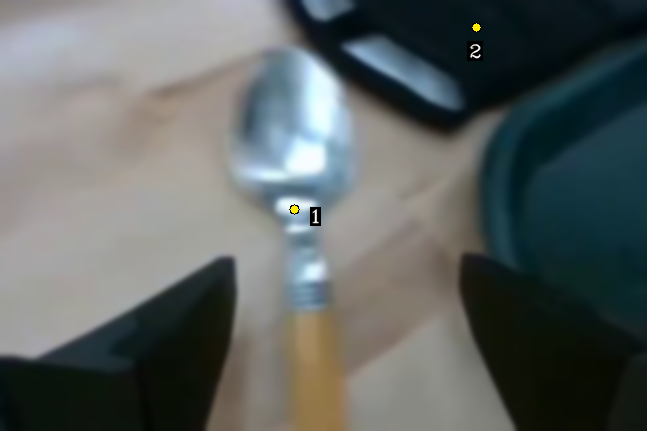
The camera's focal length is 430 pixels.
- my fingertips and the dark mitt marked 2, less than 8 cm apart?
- No.
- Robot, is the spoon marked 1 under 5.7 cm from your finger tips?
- Yes.
